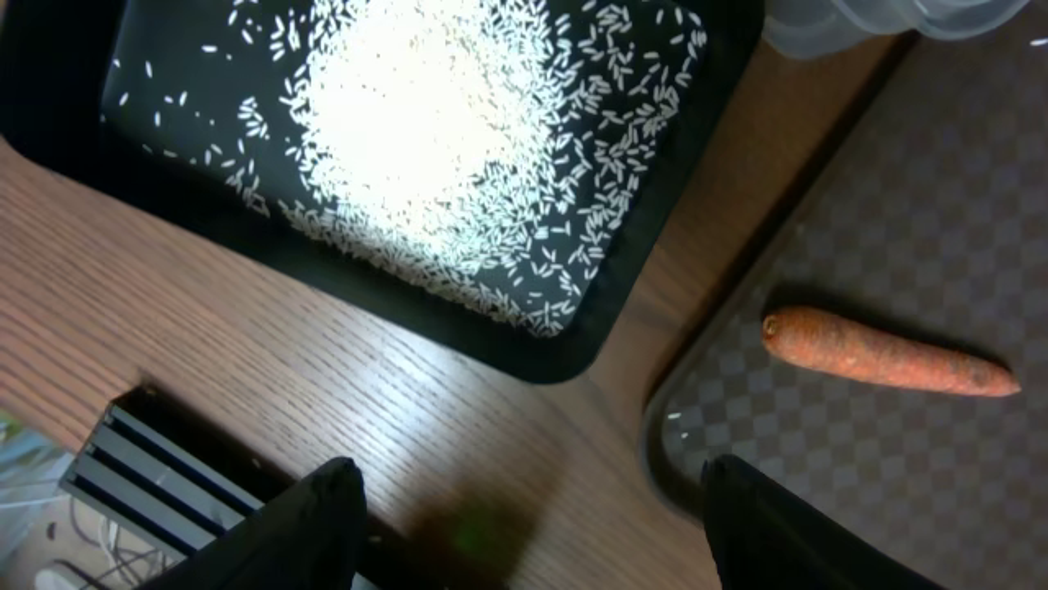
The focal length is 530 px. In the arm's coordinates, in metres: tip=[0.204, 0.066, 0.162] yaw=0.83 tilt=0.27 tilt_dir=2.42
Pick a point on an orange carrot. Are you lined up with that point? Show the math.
Orange carrot: at (824, 343)
Where the gripper would land: (527, 299)
Gap right in the image ≈ 0.133 m
Gap up in the image ≈ -0.012 m
Image right, in the arm's axes = (cos(yaw), sin(yaw)) = (cos(0.83), sin(0.83)) = (0.675, 0.738)
Image up, in the arm's axes = (-sin(yaw), cos(yaw)) = (-0.738, 0.675)
Move = gap right × image right + gap up × image up = 0.133 × (0.675, 0.738) + (-0.012) × (-0.738, 0.675) = (0.099, 0.090) m
Target = tip + move = (0.204, 0.066) + (0.099, 0.090) = (0.303, 0.156) m
Length of the move = √(0.099² + 0.090²) = 0.134 m
Lined up (within 0.02 m)? 0.134 ≥ 0.02, so no
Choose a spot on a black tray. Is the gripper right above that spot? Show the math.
Black tray: at (59, 31)
Where the gripper would land: (527, 299)
Gap right in the image ≈ -0.198 m
Gap up in the image ≈ 0.116 m
Image right, in the arm's axes = (cos(yaw), sin(yaw)) = (cos(0.83), sin(0.83)) = (0.675, 0.738)
Image up, in the arm's axes = (-sin(yaw), cos(yaw)) = (-0.738, 0.675)
Move = gap right × image right + gap up × image up = -0.198 × (0.675, 0.738) + 0.116 × (-0.738, 0.675) = (-0.219, -0.068) m
Target = tip + move = (0.204, 0.066) + (-0.219, -0.068) = (-0.015, -0.002) m
Length of the move = √((-0.219)² + (-0.068)²) = 0.229 m
Lined up (within 0.02 m)? 0.229 ≥ 0.02, so no
